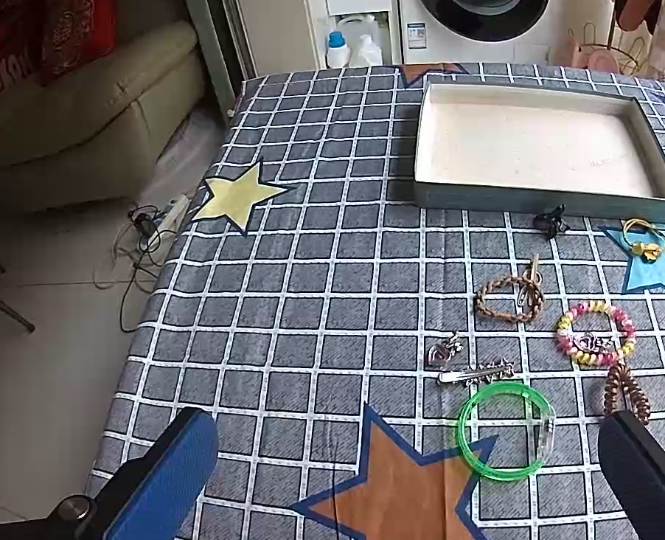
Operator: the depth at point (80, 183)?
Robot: About 129.2 centimeters from the camera.
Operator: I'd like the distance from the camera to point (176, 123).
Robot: Somewhere near 137.1 centimeters.
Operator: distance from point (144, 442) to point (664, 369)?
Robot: The distance is about 45.8 centimeters.
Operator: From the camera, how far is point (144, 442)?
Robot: It's roughly 36.4 centimeters from the lens.
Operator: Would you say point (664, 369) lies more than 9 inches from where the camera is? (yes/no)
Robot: Yes.
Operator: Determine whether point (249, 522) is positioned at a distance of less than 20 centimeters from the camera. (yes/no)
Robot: No.
